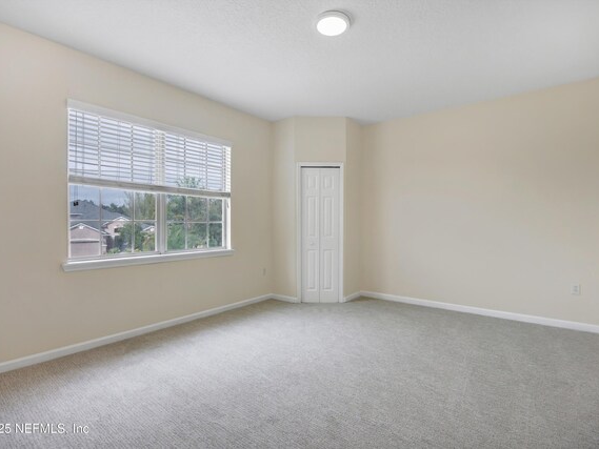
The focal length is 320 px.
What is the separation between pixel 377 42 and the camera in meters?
2.83

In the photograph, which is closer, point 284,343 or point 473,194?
point 284,343

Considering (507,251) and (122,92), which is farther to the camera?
(507,251)

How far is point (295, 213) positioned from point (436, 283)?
2.30m

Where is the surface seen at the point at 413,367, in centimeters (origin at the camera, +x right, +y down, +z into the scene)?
(96, 121, 269)

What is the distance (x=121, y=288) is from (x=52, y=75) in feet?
6.79

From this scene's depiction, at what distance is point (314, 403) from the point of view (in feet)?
7.15

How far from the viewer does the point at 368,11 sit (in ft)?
7.97

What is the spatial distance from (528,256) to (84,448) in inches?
178

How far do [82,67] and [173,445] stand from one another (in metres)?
3.29

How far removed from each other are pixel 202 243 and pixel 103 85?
2.04m

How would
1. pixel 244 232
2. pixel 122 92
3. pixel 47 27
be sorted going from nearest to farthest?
pixel 47 27
pixel 122 92
pixel 244 232

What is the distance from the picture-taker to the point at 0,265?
266 cm

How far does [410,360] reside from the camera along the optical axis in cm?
284

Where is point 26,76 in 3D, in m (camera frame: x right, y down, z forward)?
(-2.30, -1.26, 2.81)

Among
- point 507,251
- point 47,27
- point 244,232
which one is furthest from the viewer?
point 244,232

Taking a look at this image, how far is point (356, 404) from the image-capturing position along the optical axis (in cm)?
216

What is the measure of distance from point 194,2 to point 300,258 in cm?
344

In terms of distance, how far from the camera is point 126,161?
11.3ft

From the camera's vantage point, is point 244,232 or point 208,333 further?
point 244,232

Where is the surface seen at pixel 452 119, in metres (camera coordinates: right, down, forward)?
(2.12, -1.46, 4.41)

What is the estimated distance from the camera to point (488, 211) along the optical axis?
13.5ft

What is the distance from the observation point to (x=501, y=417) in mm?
1987
